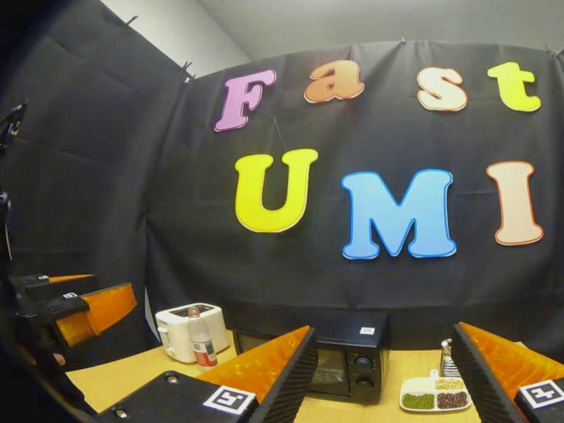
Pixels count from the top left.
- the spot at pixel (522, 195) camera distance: 565 mm
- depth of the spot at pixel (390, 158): 774 mm
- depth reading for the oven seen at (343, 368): 452 mm
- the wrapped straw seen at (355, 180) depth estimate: not visible
